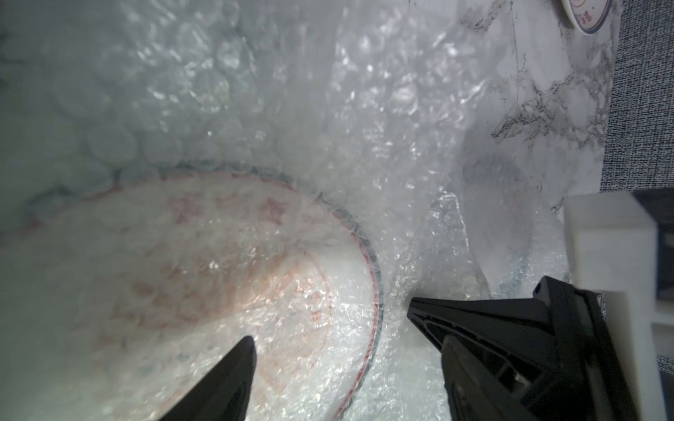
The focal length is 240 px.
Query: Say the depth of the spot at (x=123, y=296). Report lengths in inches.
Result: 4.0in, roughly.
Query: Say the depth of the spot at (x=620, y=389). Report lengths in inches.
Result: 3.9in, roughly.
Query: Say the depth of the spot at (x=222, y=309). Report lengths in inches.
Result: 4.9in, roughly.
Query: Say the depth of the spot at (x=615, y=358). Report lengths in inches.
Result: 4.2in, roughly.
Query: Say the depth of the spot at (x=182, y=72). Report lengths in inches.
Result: 3.9in, roughly.
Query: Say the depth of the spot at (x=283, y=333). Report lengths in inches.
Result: 5.6in, roughly.
